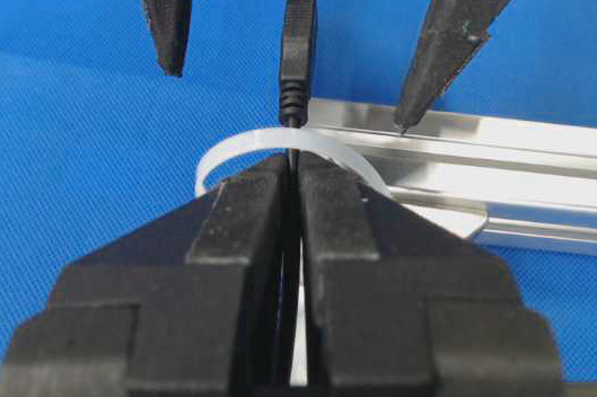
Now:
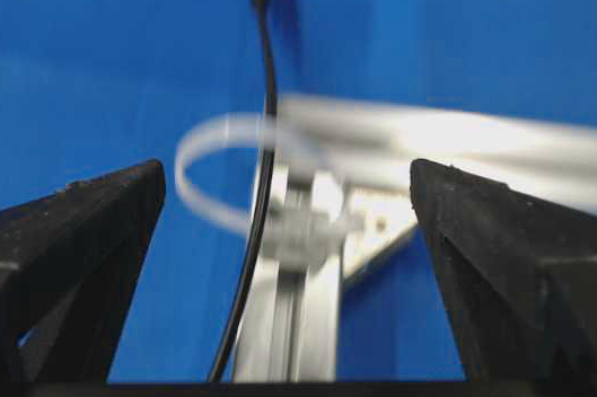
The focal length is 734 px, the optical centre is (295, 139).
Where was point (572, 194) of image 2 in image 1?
out of view
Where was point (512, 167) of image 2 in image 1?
[581, 172]
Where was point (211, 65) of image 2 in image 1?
[230, 57]
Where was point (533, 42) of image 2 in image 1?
[589, 27]
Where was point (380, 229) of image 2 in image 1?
hidden
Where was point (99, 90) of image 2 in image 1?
[105, 86]
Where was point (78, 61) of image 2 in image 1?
[81, 54]
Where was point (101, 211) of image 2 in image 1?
on the gripper
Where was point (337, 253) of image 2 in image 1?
hidden
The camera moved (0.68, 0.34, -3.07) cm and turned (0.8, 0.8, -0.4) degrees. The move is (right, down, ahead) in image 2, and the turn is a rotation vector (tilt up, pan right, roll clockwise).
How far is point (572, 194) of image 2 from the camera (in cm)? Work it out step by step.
In image 1: out of view, so can't triangulate
Depth by eye ≈ 23.3 cm
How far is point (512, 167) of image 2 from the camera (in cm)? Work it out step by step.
In image 1: (581, 172)
Lens distortion: small
Without the rotation = (581, 172) rotated by (-0.8, -0.8, 0.4) degrees = (569, 184)
Disparity in x = 569 - 512 = 57 px
Pixels from centre = 569 - 295 = 274 px
Depth = (focal length · move right - pixels from centre · move ahead) / disparity = (734 · 0.68 - 274 · (-3.07)) / 57 = (499.12 - (-841.18)) / 57 = 1340.3 / 57 = 23.5 cm
